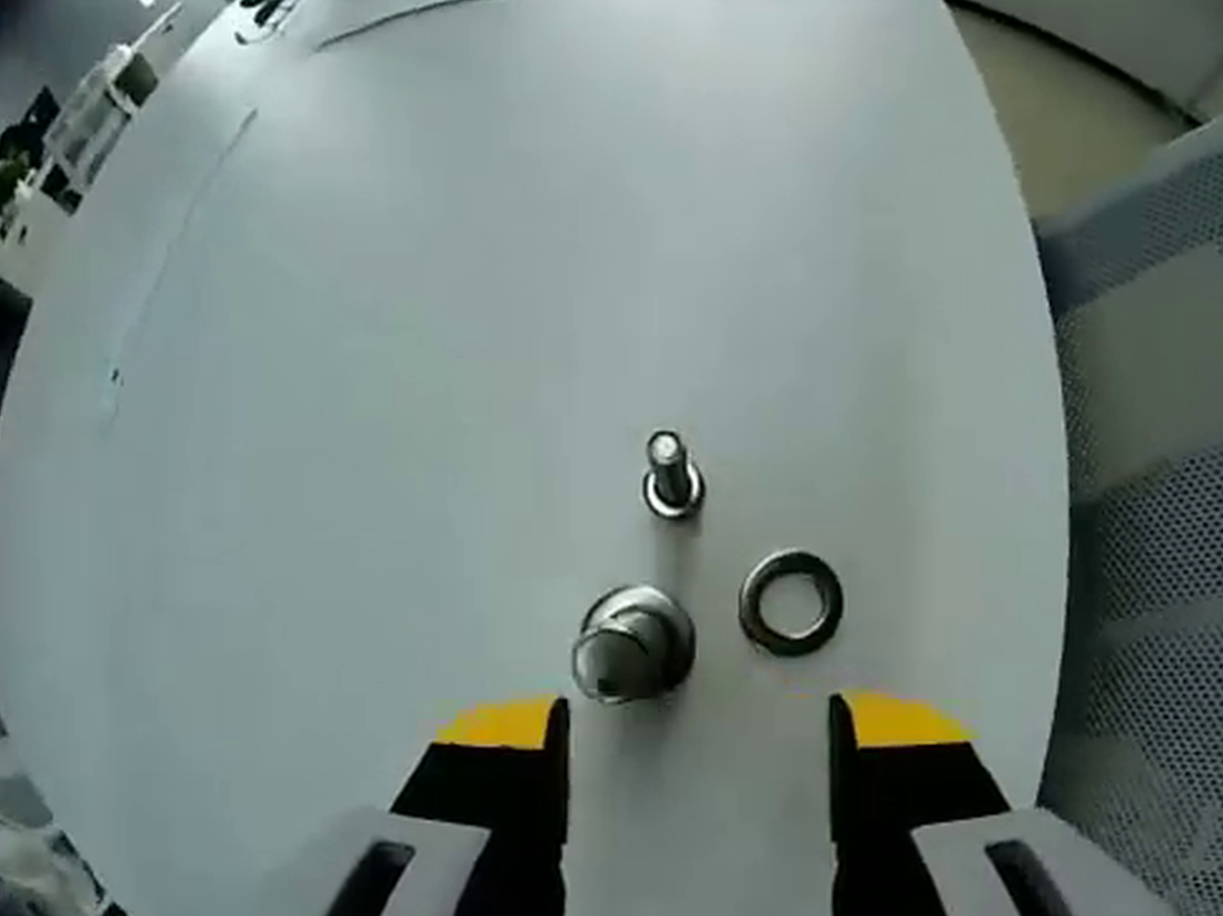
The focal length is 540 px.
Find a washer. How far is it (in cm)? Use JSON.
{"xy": [785, 563], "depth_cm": 18.1}
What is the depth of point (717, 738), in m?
0.168
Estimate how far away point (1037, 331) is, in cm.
20.2
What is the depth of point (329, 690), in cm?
17.1
